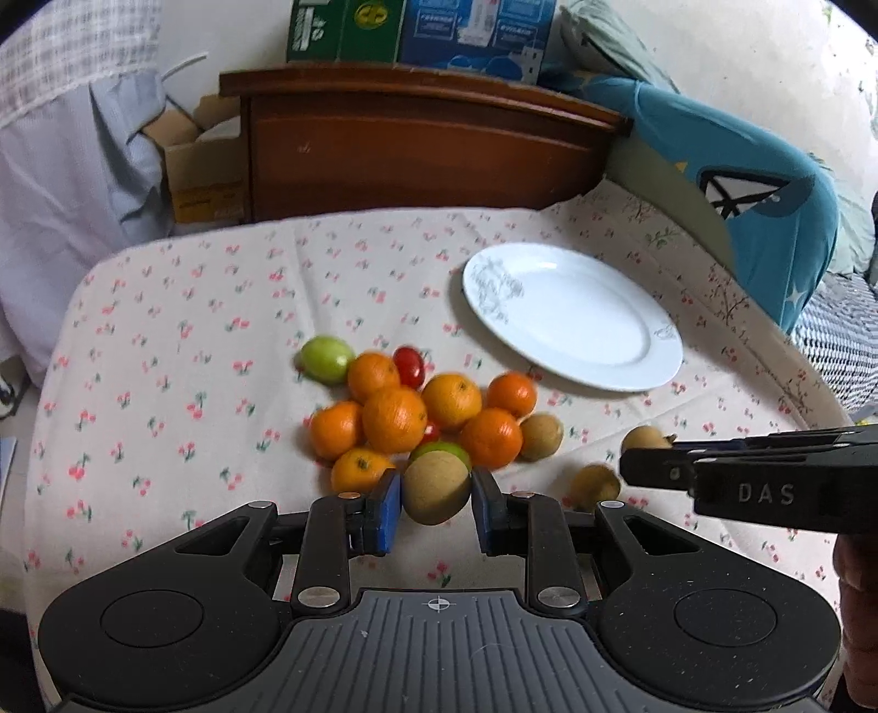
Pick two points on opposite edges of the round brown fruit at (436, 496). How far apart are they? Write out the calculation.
Actual span ≈ 2.7 cm
Edge pixels: (436, 451), (436, 525)
Apparent span = 525 − 451 = 74 px
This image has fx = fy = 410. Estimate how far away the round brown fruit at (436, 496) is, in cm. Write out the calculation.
Depth = focal length × actual span ÷ apparent span = 410 × 2.7 ÷ 74 = 15.0 cm
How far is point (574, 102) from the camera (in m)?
0.388
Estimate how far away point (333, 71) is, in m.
0.316
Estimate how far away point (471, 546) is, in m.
0.189
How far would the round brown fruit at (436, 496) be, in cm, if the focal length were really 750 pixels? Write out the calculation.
Depth = focal length × actual span ÷ apparent span = 750 × 2.7 ÷ 74 = 27.4 cm
